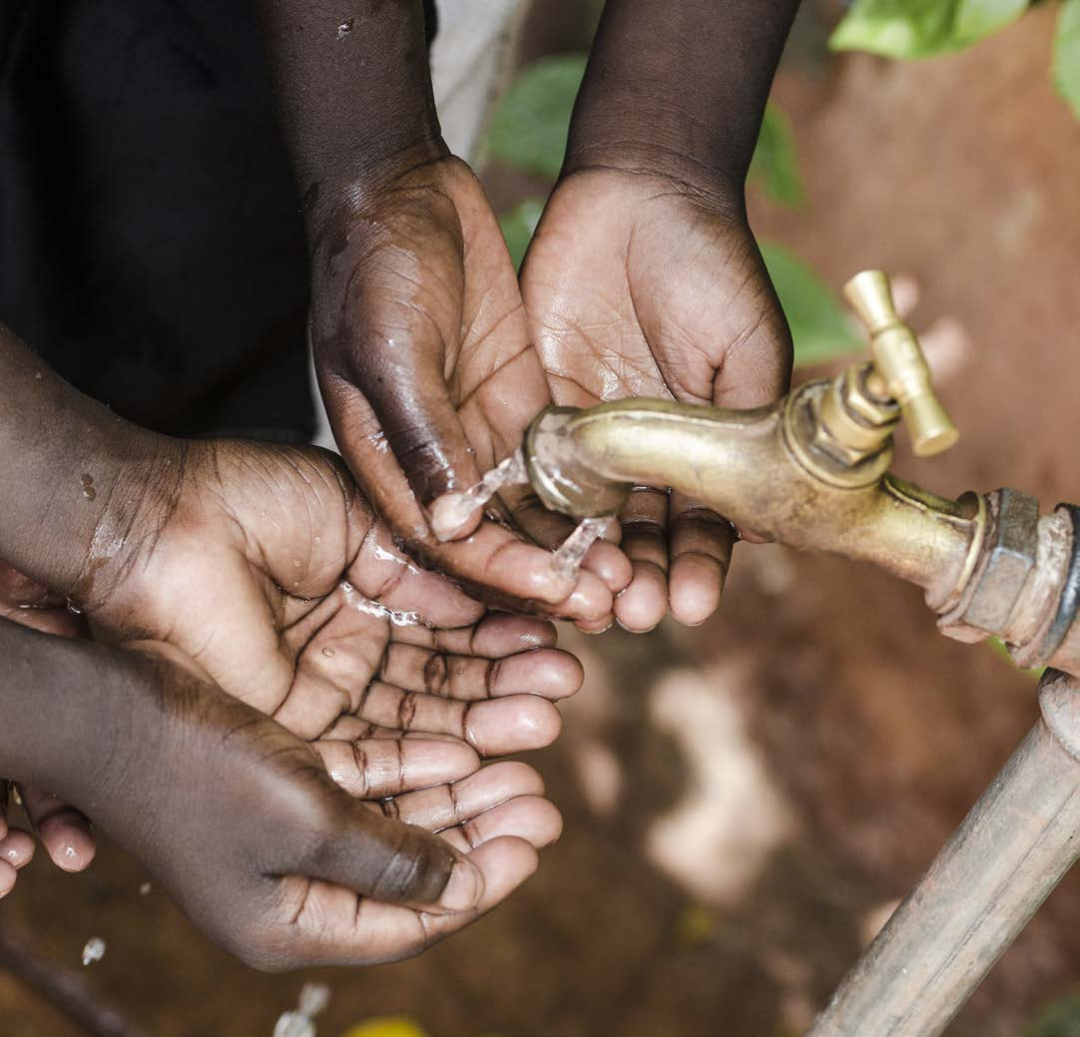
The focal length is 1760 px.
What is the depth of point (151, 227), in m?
0.630
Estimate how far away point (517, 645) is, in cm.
56.3
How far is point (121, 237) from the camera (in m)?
0.628
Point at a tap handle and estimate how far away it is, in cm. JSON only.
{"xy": [899, 363], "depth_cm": 42.3}
